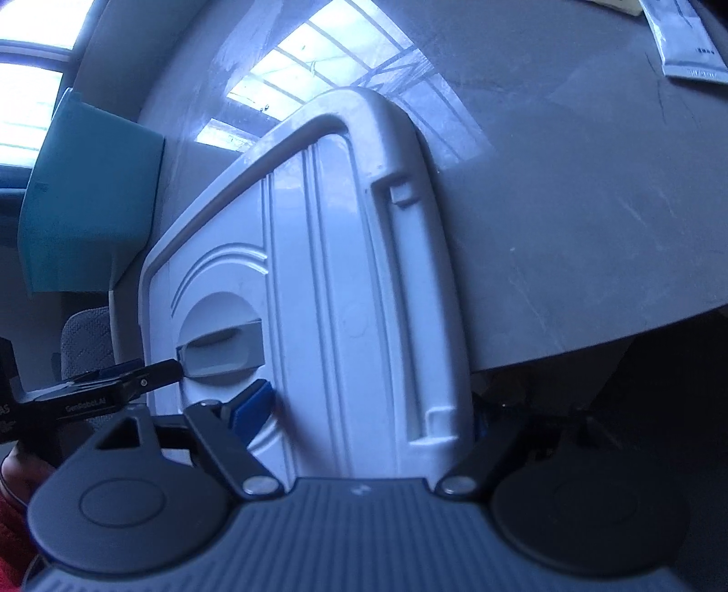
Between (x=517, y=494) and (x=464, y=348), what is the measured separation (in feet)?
0.20

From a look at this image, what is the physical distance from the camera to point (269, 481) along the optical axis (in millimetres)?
58

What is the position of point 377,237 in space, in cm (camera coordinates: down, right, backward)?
(-2.3, 0.5, -11.5)

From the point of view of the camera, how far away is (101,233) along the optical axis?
0.980ft

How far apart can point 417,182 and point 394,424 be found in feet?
0.27

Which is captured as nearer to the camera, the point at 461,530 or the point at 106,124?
the point at 461,530

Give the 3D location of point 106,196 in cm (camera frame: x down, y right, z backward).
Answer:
(-12.9, -30.4, -30.0)

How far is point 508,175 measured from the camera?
0.363 ft

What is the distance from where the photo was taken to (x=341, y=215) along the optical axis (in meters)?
0.13

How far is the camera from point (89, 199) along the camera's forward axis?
28.1 cm

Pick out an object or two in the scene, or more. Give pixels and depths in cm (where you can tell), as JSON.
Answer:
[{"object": "flat printed packet", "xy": [683, 41]}, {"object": "handle", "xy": [223, 350], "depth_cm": 17.4}]

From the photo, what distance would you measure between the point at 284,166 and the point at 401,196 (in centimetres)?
7.4

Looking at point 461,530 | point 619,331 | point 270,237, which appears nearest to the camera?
point 461,530

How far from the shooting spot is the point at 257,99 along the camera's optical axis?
0.22 m

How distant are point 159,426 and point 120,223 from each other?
35.8cm

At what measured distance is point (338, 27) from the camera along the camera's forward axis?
17.1 centimetres

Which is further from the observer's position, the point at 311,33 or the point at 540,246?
the point at 311,33

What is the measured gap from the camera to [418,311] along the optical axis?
107 millimetres
